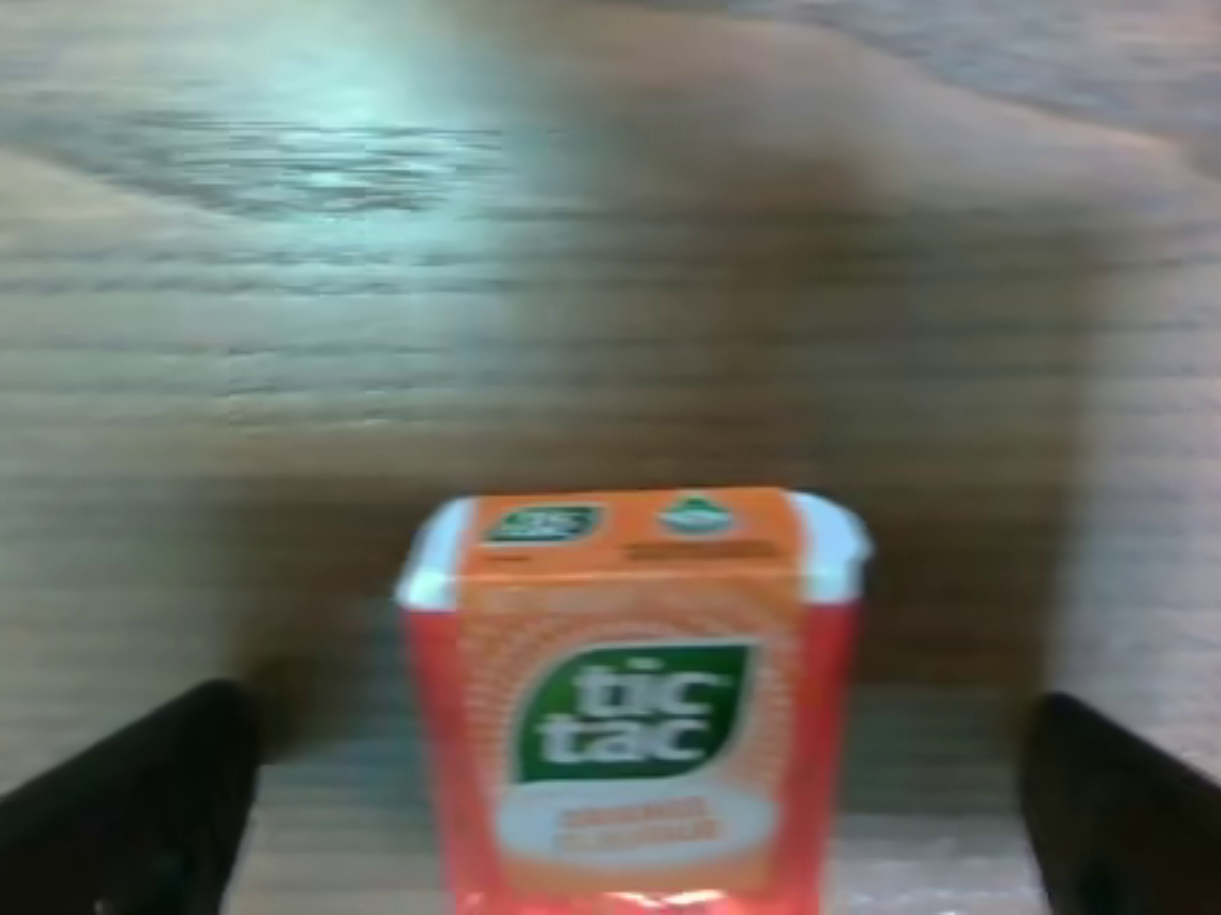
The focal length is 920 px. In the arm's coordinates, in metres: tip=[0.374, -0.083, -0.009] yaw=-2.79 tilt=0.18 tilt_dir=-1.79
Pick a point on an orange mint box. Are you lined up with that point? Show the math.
Orange mint box: pixel (635, 703)
Spot straight below the gripper: (619, 747)
Offset right in the picture ≈ 0.002 m
Offset up in the picture ≈ 0.013 m
Picture right, in the arm's axes = (cos(yaw), sin(yaw)) = (cos(-2.79), sin(-2.79)) = (-0.939, -0.344)
Picture up, in the arm's axes = (-sin(yaw), cos(yaw)) = (0.344, -0.939)
Move = offset right × picture right + offset up × picture up = 0.002 × (-0.939, -0.344) + 0.013 × (0.344, -0.939) = (0.003, -0.013) m
New position = tip + move = (0.374, -0.083) + (0.003, -0.013) = (0.377, -0.096) m
Distance to move = √(0.003² + (-0.013)²) = 0.013 m
Lined up (within 0.02 m)? 0.013 < 0.02, so yes
